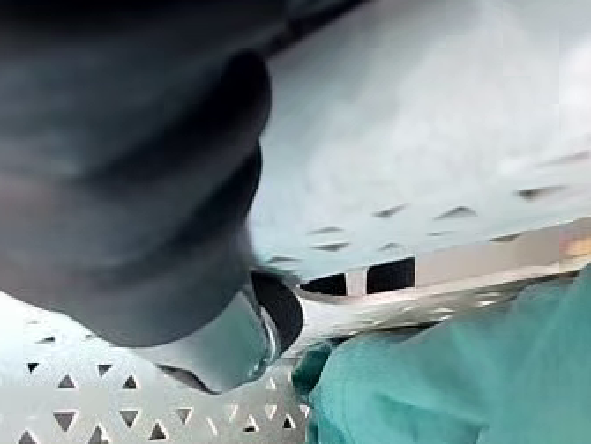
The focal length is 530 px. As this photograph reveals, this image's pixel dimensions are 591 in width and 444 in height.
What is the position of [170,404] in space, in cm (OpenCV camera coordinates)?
(-4.0, 5.9, 17.5)

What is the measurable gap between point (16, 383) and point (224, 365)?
0.270 ft

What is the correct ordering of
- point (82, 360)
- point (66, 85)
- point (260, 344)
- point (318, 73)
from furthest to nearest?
1. point (82, 360)
2. point (260, 344)
3. point (318, 73)
4. point (66, 85)

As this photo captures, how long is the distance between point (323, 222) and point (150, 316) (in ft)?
0.088

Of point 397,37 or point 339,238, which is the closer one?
point 397,37

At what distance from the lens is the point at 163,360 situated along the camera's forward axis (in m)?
0.088

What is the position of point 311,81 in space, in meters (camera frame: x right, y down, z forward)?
(0.002, -0.017, 0.068)

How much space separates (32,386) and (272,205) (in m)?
0.107

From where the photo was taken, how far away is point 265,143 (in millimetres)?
72

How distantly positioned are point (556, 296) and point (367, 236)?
0.181 ft

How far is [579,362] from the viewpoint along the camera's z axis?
95 millimetres

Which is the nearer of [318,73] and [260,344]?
[318,73]

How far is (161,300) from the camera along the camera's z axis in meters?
0.073

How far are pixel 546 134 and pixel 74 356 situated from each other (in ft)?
0.470

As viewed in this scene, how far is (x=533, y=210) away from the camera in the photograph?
0.068 meters

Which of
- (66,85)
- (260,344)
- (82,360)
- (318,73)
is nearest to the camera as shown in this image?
(66,85)

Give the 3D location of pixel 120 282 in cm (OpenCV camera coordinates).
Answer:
(-2.1, 0.8, 6.9)

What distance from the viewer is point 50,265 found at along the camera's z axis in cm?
6.6

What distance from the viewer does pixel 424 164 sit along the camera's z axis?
2.54 inches

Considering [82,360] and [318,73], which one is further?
[82,360]

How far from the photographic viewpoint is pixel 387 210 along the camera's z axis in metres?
0.073

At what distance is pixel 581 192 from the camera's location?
64mm
